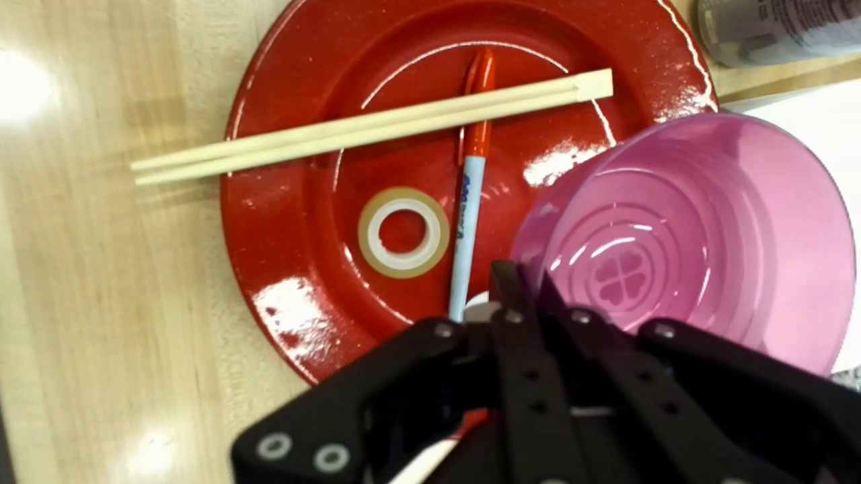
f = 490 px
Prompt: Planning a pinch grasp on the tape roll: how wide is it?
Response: 4.6 centimeters

